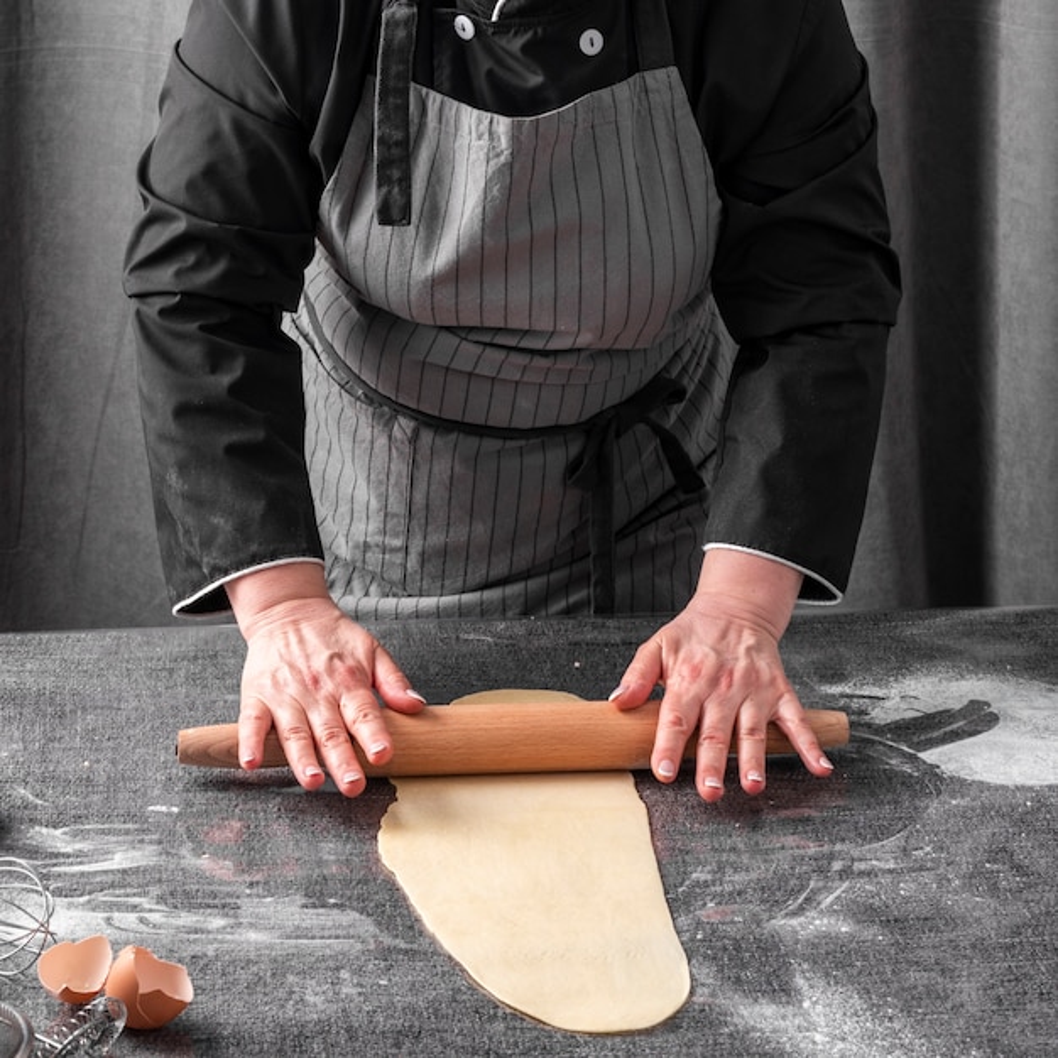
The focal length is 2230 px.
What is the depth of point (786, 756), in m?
1.581
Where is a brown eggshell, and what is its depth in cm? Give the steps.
Pixel: (149, 987)
Endpoints: (114, 960), (181, 1011)
Span in pixels = √((181 − 114)² + (1011 − 960)²) = 84 px
Real span ≈ 4.9 cm
Depth = focal length × real span / span in pixels = 2230 × 4.9 / 84 = 130.1 cm
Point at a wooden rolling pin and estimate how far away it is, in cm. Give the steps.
Pixel: (506, 737)
Endpoints: (176, 747), (845, 727)
Span in pixels = √((845 − 176)² + (747 − 727)²) = 669 px
Real span ≈ 45.9 cm
Depth = focal length × real span / span in pixels = 2230 × 45.9 / 669 = 153.0 cm
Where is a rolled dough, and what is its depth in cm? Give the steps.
Pixel: (541, 891)
Endpoints: (392, 779), (680, 1006)
Span in pixels = √((680 − 392)² + (1006 − 779)²) = 367 px
Real span ≈ 23.2 cm
Depth = focal length × real span / span in pixels = 2230 × 23.2 / 367 = 141.0 cm
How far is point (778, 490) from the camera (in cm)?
168.2
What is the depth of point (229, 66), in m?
1.603
